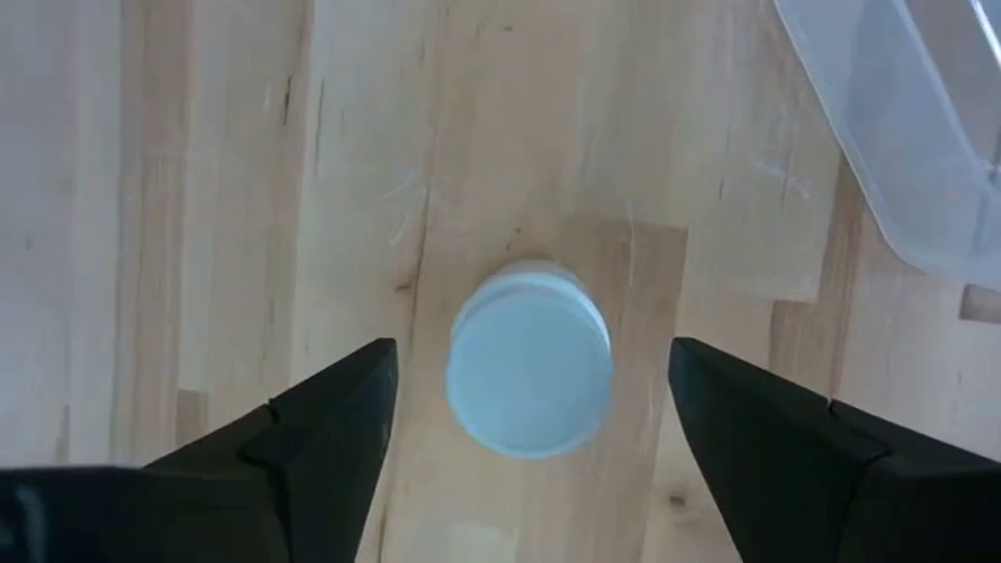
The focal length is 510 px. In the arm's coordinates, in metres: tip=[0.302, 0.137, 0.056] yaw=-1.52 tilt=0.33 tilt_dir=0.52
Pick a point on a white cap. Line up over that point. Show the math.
White cap: at (529, 360)
Where the gripper would land: (547, 367)
Offset right in the picture ≈ -0.003 m
Offset up in the picture ≈ 0.002 m
Picture right, in the arm's axes = (cos(yaw), sin(yaw)) = (cos(-1.52), sin(-1.52)) = (0.051, -0.999)
Picture up, in the arm's axes = (-sin(yaw), cos(yaw)) = (0.999, 0.051)
Move = offset right · picture right + offset up · picture up = -0.003 · (0.051, -0.999) + 0.002 · (0.999, 0.051) = (0.002, 0.003) m
New position = tip + move = (0.302, 0.137) + (0.002, 0.003) = (0.304, 0.140) m
Distance to move = √(0.002² + 0.003²) = 0.004 m
Already lined up (within 0.02 m)? 0.004 < 0.02, so yes
